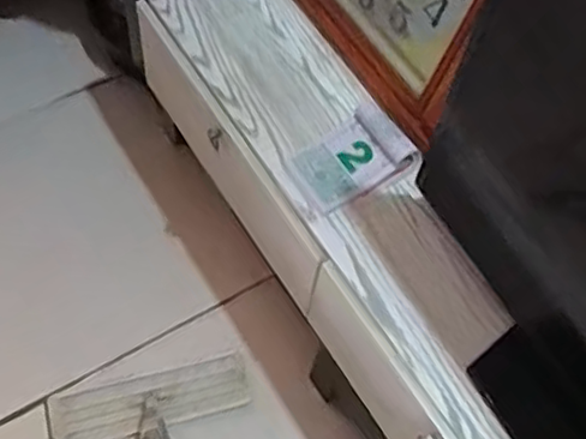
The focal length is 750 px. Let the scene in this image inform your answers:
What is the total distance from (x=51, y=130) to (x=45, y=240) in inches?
10.04

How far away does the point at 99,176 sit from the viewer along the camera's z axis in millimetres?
1699

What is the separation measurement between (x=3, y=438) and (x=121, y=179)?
0.600 metres

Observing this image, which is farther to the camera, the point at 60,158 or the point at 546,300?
the point at 60,158

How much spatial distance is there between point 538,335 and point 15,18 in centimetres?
133.5

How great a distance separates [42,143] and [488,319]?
111.2 centimetres

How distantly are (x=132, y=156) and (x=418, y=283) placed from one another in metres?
0.937

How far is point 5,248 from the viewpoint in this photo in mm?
1639

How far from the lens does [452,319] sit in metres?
1.064

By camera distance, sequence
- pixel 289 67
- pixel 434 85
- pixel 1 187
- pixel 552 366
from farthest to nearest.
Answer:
pixel 1 187
pixel 289 67
pixel 434 85
pixel 552 366

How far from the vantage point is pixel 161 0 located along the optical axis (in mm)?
1306

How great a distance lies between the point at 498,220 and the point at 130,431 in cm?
75.3

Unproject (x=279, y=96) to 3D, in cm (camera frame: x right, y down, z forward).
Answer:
(-2.2, -20.2, 124.0)

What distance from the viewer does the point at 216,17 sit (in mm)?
1320

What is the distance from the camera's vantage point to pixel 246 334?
4.817 feet

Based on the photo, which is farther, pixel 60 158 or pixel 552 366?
pixel 60 158

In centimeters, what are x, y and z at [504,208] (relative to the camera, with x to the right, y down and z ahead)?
(30.1, -1.6, 104.9)

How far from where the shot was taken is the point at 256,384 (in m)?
1.480

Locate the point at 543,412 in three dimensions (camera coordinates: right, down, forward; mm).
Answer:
(344, 265, 1008)

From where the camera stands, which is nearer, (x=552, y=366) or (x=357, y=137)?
(x=552, y=366)

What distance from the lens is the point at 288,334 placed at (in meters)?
1.465

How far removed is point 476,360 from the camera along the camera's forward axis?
1043mm

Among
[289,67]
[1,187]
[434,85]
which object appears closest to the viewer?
[434,85]
